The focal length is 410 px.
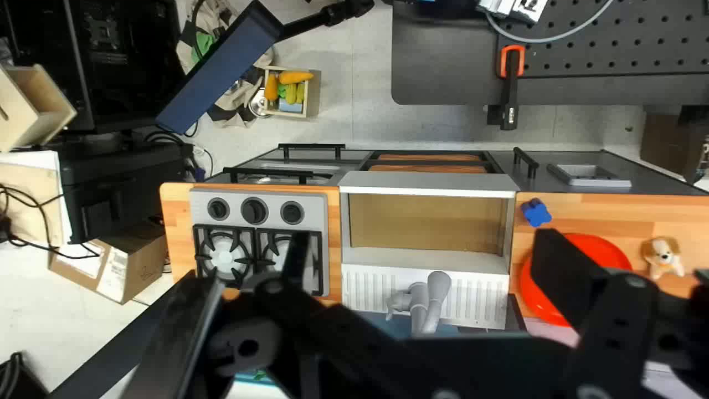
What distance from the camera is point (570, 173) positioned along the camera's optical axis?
3.079 ft

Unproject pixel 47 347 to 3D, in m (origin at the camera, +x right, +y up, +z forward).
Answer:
(-1.493, -0.713, 1.978)

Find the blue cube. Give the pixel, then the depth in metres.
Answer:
[536,213], 0.726 metres

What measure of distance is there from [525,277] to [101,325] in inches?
74.47

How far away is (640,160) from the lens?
1.21m

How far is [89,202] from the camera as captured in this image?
3.521ft

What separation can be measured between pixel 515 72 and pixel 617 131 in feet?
2.84

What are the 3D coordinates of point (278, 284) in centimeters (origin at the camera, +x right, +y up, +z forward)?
(-2.1, -2.4, 11.5)

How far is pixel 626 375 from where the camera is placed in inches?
2.87

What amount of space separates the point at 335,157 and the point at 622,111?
86.4cm

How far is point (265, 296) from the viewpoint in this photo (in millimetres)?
109

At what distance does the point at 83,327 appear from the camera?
1891 millimetres

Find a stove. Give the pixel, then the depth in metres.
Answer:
[261, 244], 0.867 metres

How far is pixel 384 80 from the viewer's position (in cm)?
133.4

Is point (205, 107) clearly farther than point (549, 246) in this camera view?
Yes

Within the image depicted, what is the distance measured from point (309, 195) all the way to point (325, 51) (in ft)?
2.36

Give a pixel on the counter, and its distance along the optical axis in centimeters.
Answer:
(621, 214), 71.1 centimeters

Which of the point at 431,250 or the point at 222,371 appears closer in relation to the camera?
the point at 222,371

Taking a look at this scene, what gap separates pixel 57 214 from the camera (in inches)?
40.67

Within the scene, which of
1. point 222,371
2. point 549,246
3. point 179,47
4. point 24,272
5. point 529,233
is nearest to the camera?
point 222,371
